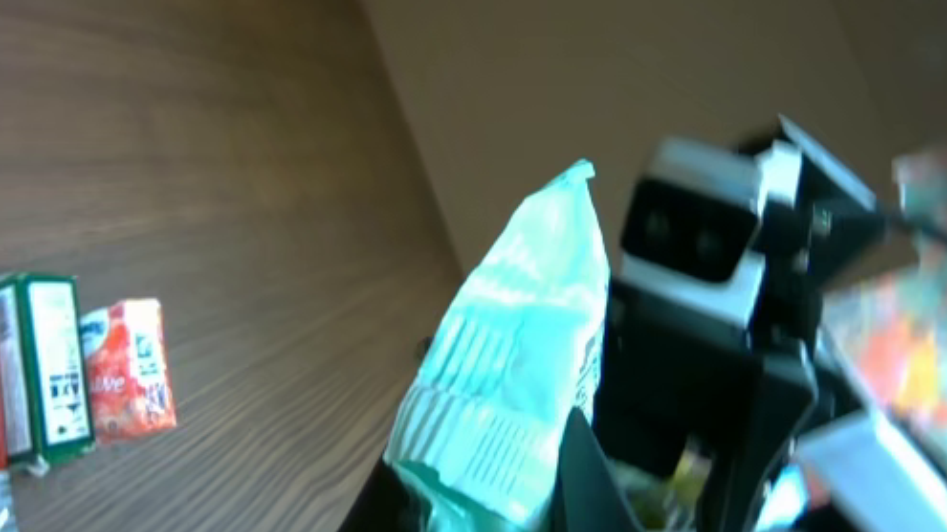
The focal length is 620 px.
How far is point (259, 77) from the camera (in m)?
0.637
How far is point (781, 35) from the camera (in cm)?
89.4
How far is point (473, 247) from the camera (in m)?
1.020
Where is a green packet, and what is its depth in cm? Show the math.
Location: (48, 423)
Endpoints: (33, 274), (52, 464)
Span in pixels = sqrt((52 - 33)^2 + (464 - 274)^2) = 191 px
True span: about 9.6 cm
Distance from the camera = focal length * true span / span in pixels = 620 * 9.6 / 191 = 31.2 cm
